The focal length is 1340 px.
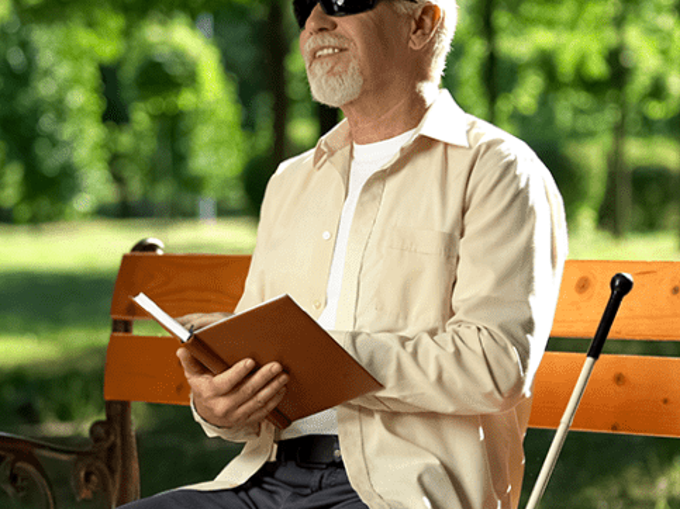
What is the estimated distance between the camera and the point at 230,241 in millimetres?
29263

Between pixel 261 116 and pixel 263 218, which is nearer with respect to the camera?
pixel 263 218

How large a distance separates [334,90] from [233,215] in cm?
5257

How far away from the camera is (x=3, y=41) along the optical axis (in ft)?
136

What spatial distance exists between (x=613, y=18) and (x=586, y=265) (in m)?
16.5

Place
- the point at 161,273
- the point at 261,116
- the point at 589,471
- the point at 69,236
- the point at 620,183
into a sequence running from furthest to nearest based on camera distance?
1. the point at 261,116
2. the point at 69,236
3. the point at 620,183
4. the point at 589,471
5. the point at 161,273

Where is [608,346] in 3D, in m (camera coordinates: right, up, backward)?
(2.18, -0.75, -10.87)

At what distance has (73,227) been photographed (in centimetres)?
4332

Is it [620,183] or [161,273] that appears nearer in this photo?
[161,273]

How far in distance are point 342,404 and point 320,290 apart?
0.34 metres

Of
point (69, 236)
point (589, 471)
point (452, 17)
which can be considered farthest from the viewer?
point (69, 236)

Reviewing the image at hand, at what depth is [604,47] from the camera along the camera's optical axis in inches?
821

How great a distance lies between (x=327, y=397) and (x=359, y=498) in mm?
273

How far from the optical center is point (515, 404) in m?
2.78

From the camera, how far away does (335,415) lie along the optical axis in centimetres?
293

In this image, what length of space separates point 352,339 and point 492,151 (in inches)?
21.0

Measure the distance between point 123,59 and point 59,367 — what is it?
25.9m

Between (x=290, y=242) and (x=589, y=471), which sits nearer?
(x=290, y=242)

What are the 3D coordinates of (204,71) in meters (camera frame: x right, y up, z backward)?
(-3.99, 5.42, -39.62)

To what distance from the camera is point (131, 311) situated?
3998mm

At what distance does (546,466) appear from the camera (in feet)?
8.23

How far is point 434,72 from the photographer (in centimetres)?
316

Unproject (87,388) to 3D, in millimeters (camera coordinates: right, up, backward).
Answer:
(-1802, -962, -9571)
